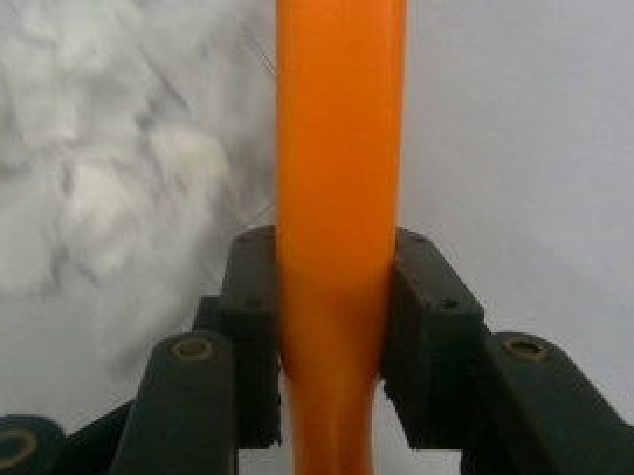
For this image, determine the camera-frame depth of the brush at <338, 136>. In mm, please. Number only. 85
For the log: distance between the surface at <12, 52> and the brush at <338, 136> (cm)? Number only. 15.6
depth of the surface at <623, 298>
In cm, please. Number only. 16.3
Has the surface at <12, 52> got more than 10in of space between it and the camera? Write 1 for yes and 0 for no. 0
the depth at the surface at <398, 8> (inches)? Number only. 3.3
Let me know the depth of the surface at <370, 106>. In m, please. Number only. 0.085
